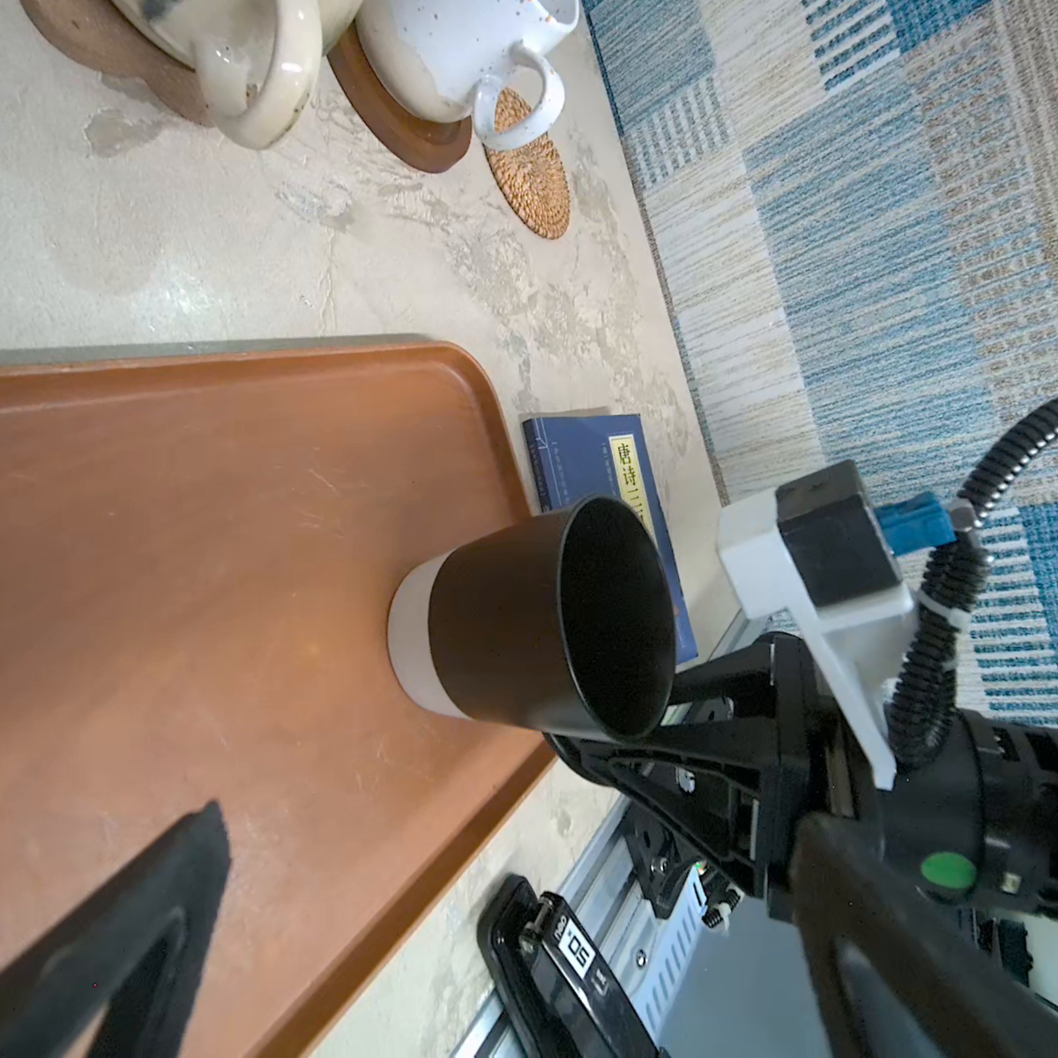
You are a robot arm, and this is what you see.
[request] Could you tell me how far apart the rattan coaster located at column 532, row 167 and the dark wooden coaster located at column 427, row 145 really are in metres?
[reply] 0.13
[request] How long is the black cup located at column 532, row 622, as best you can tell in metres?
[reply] 0.13
